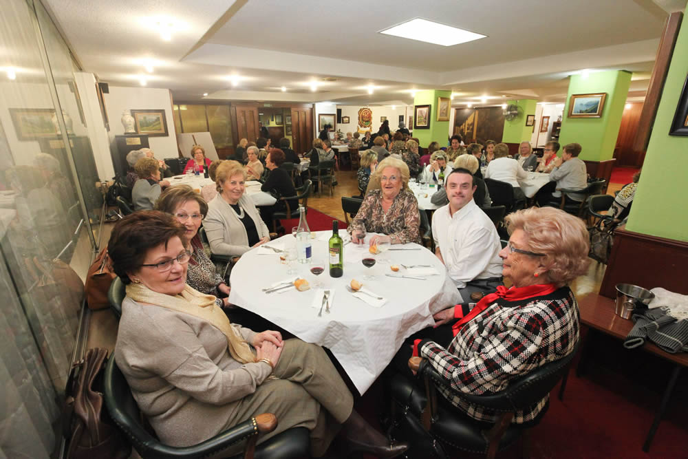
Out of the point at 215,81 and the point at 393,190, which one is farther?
the point at 215,81

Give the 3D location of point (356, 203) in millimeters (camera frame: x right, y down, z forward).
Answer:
(132, -287, 3445)

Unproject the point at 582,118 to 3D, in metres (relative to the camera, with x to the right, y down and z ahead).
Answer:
(4.97, -2.32, 6.55)

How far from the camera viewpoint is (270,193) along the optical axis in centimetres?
436

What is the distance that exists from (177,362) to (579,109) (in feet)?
27.4

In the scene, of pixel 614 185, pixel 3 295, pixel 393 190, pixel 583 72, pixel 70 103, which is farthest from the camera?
pixel 614 185

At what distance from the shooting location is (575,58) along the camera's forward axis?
5.81 meters

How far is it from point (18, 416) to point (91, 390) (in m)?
0.18

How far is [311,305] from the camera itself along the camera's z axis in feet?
5.24

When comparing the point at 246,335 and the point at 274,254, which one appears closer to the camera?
the point at 246,335

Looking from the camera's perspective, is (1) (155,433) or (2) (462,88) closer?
(1) (155,433)

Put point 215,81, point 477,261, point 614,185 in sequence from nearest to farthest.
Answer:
1. point 477,261
2. point 215,81
3. point 614,185

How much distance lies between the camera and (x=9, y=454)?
77 cm

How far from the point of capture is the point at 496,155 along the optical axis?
5.46 m

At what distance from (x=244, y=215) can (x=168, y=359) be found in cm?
186

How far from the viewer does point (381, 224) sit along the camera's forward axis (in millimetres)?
2791

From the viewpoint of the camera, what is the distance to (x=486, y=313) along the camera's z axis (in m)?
1.39

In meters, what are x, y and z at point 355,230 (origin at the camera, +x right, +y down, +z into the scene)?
(0.09, 0.01, 2.36)

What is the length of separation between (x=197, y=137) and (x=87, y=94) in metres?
4.98

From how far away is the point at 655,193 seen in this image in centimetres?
194

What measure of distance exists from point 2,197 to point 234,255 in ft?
4.90

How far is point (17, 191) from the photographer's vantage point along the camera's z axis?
121 centimetres

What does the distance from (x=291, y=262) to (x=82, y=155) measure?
342 cm
